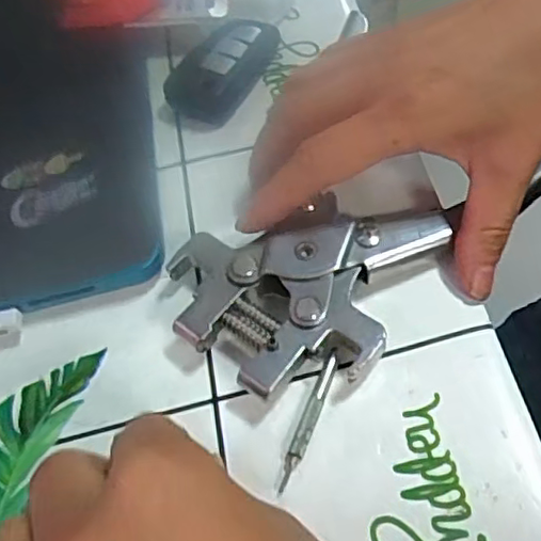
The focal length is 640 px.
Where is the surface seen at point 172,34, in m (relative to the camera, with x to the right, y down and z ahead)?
(-0.051, -0.123, 0.330)

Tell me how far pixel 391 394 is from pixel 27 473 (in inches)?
5.03

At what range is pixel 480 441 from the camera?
218 millimetres

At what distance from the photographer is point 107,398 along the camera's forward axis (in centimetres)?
25.1

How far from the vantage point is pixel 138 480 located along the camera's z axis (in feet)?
0.479

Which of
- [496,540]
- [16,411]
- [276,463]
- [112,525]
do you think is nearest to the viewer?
[112,525]

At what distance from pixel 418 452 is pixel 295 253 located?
3.21 inches

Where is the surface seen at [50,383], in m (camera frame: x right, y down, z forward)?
(-0.081, 0.041, 0.257)

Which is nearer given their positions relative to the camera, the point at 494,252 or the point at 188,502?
the point at 188,502

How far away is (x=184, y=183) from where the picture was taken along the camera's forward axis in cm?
29.4

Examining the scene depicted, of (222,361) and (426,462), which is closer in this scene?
(426,462)

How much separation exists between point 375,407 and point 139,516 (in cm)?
10.9

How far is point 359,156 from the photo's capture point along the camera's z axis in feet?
0.727

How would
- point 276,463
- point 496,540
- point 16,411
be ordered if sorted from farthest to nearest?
point 16,411 > point 276,463 > point 496,540

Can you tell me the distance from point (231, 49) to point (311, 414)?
0.584 feet

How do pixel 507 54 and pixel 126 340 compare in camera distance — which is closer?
pixel 507 54

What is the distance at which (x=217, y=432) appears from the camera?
9.40 inches

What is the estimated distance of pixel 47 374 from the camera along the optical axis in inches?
10.21

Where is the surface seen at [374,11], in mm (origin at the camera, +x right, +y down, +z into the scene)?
(244, -614, 1455)

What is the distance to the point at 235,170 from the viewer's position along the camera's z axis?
29.2 centimetres

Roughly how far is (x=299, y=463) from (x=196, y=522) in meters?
0.088

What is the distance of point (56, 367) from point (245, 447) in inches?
3.20

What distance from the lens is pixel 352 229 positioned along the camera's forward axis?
9.63 inches
